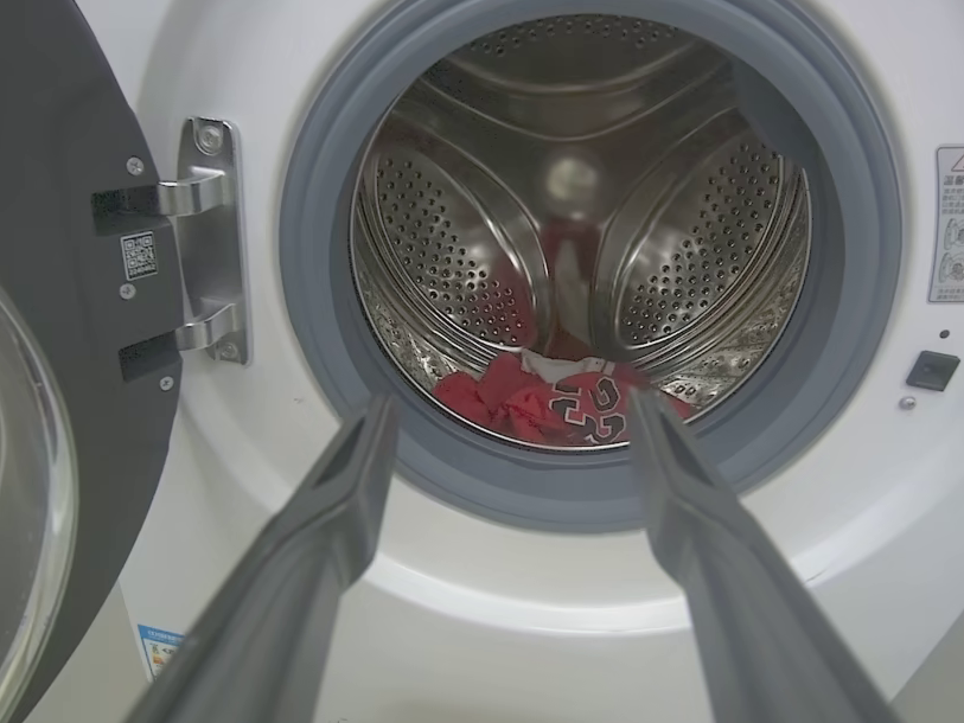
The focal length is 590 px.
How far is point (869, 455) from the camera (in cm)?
36.2
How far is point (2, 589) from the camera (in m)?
0.217
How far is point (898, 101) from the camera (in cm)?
27.0
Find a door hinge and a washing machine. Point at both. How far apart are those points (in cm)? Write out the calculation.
Door hinge: pixel (197, 200), depth ≈ 29.8 cm
Washing machine: pixel (844, 191), depth ≈ 29.0 cm
Gap in the image plane ≈ 32.8 cm
Depth gap = 29.8 - 29.0 = 0.8 cm
Straight-line distance = √(gap in the image plane² + depth gap²) = √(32.8² + 0.8²) = 32.8 cm
